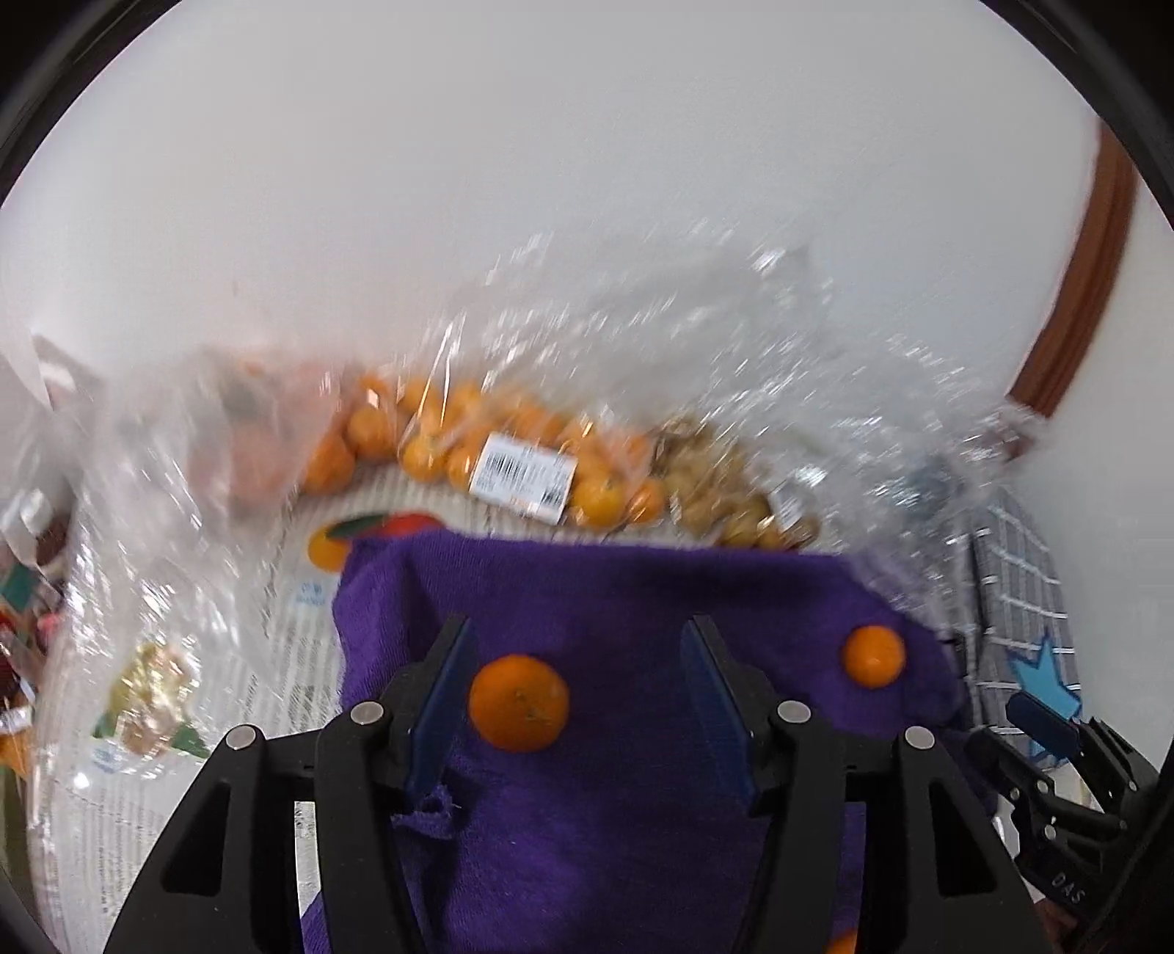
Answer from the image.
Query: Let's figure out how wide the barcode label at (515, 475) is. [centimeters] Answer in JSON.
Result: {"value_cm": 4.0}
Query: From the camera, how far is the purple cloth (centimeters)? Answer in JSON.
Result: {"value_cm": 15.5}
Query: Work out how far the barcode label at (515, 475) is from the camera's viewpoint. [centimeters] Answer in JSON.
Result: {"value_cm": 26.1}
Query: The barcode label at (515, 475) length (centimeters)? Answer in JSON.
Result: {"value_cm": 5.7}
